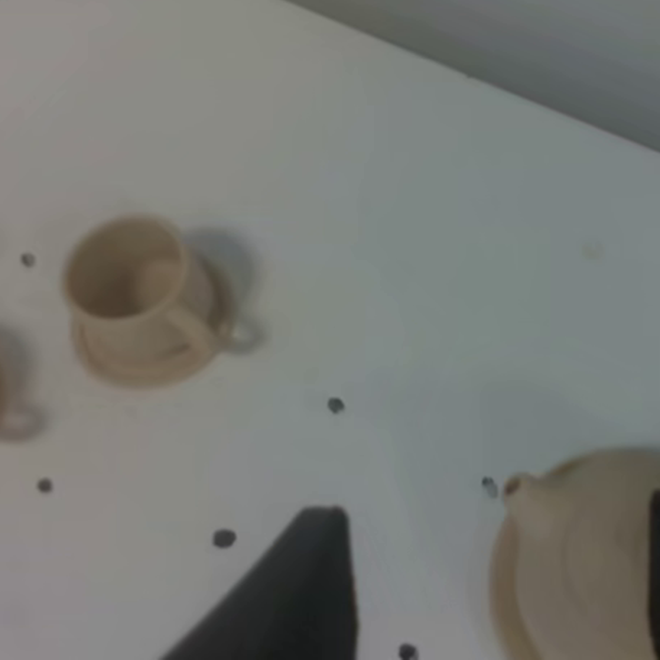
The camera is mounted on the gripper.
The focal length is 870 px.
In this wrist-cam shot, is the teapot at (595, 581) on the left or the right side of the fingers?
In the photo, the teapot at (595, 581) is found to the right of the gripper.
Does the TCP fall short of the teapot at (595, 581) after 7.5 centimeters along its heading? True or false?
true
